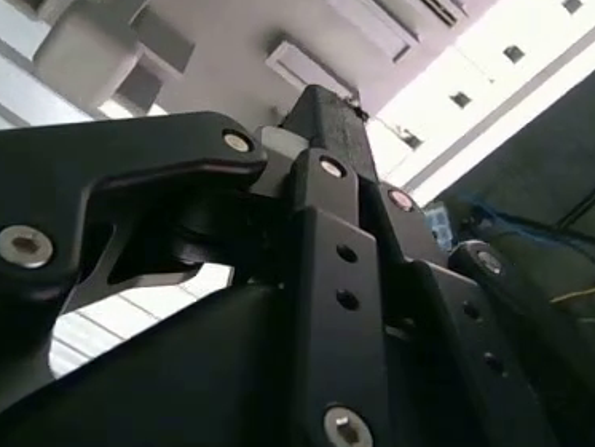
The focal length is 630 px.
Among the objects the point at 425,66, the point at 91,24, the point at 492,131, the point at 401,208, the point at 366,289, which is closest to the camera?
the point at 366,289

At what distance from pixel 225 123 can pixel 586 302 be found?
162.0 centimetres

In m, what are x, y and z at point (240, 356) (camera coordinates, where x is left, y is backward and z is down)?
(0.007, -0.078, 0.016)

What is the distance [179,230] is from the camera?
0.353ft

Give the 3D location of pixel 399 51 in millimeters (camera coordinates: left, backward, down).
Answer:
(-56, -342, -95)

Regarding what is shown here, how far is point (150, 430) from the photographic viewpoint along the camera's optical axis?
0.07 metres

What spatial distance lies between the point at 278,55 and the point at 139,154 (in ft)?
0.85

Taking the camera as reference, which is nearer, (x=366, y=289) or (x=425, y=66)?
(x=366, y=289)

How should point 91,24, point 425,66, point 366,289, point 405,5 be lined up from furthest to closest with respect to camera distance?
point 425,66, point 405,5, point 91,24, point 366,289

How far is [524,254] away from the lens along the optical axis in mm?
1467

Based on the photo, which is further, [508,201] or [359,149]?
[508,201]

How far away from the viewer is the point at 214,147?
0.349 ft

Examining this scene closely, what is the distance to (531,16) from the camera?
1.132ft

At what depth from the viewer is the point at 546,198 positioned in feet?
4.59

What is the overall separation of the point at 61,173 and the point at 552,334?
8.2cm

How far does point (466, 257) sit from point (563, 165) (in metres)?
1.35

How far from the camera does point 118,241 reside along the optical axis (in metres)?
0.10

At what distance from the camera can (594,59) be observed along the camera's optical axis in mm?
358

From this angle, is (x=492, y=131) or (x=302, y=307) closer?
(x=302, y=307)

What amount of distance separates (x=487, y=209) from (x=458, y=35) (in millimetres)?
1109

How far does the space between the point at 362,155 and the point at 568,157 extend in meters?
1.32

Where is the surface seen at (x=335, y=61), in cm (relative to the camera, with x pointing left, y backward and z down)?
(-2.2, -35.4, -9.3)

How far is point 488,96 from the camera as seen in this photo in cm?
37.6
